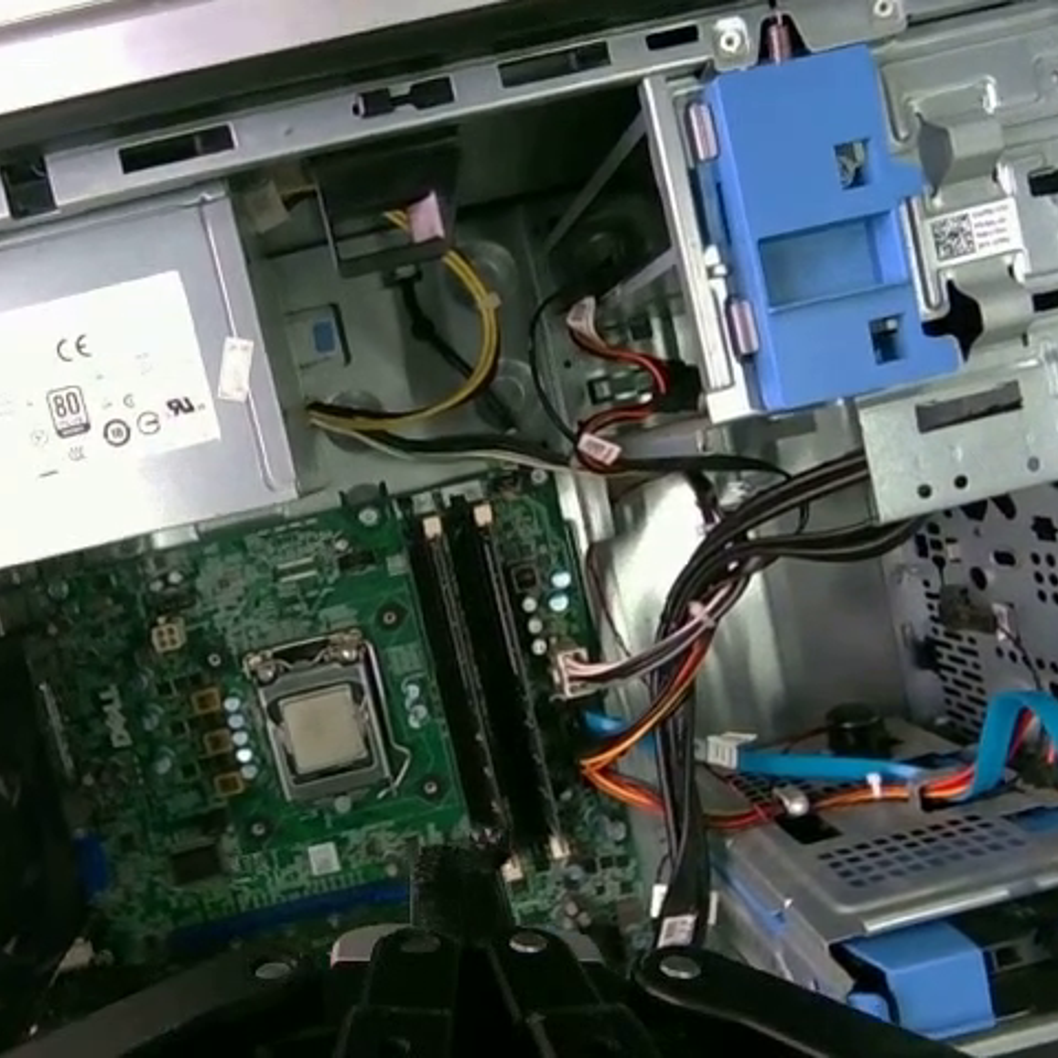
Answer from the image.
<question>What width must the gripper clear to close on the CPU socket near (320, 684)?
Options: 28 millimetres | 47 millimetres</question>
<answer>47 millimetres</answer>
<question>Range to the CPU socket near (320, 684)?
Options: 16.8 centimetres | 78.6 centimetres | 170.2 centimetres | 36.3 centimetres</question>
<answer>36.3 centimetres</answer>
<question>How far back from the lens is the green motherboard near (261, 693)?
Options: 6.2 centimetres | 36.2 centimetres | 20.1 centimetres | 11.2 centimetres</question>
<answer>36.2 centimetres</answer>
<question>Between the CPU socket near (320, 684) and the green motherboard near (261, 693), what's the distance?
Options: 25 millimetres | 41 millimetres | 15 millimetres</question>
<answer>25 millimetres</answer>
